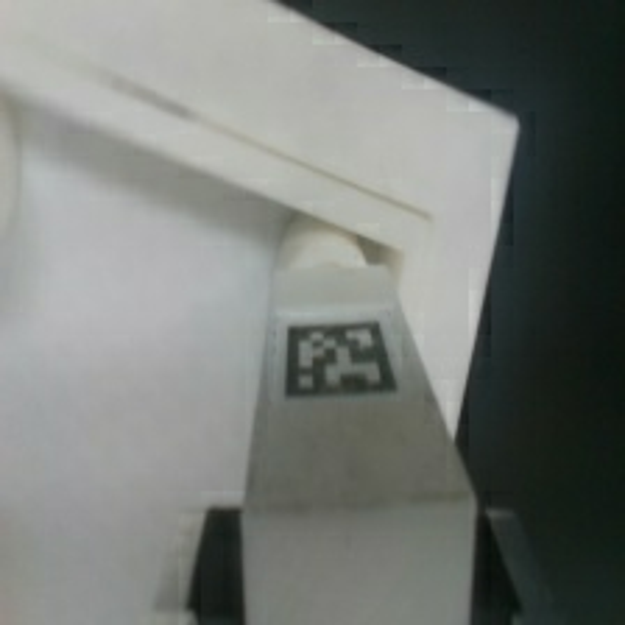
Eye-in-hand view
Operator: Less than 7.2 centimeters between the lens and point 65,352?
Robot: no
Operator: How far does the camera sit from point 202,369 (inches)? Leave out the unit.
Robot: 6.3
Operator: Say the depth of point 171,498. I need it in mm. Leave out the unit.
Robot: 168
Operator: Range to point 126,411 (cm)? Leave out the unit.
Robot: 16.0
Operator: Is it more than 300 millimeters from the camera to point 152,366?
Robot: no
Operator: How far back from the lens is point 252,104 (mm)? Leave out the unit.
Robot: 119
